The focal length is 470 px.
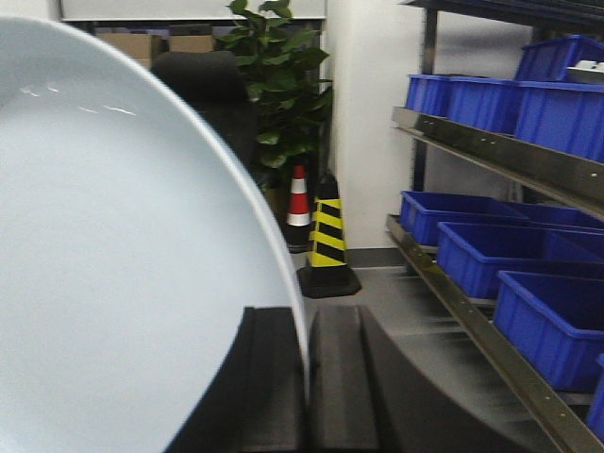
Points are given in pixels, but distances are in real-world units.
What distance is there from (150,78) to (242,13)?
2653 millimetres

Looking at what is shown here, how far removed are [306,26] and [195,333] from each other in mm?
2834

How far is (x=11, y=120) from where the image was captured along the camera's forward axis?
0.147m

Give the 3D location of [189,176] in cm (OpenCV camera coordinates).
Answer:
(-3.3, -1.0, 13.4)

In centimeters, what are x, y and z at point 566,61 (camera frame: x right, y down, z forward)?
(84.3, -47.3, 150.8)

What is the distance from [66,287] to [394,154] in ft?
7.802

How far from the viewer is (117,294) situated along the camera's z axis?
143mm

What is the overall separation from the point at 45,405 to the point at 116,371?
2.7 centimetres

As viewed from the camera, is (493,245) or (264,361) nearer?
(264,361)

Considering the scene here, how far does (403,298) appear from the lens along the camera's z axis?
2.303 meters

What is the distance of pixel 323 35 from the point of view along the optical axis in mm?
2763

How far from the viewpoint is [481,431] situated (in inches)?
2.55

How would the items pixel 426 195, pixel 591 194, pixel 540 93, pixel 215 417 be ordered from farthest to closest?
pixel 426 195, pixel 540 93, pixel 591 194, pixel 215 417

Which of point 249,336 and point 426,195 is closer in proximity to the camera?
point 249,336

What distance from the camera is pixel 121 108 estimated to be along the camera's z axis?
134 mm

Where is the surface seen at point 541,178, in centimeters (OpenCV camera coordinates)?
(59.4, -7.6, 117.5)

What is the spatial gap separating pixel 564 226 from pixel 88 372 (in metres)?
2.235

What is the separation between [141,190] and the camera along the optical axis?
0.454 feet

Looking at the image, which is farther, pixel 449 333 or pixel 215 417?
pixel 449 333

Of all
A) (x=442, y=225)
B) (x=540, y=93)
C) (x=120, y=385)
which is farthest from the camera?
(x=442, y=225)

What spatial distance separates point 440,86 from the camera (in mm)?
1795

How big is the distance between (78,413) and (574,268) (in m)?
1.734

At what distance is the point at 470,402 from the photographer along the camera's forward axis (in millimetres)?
1601
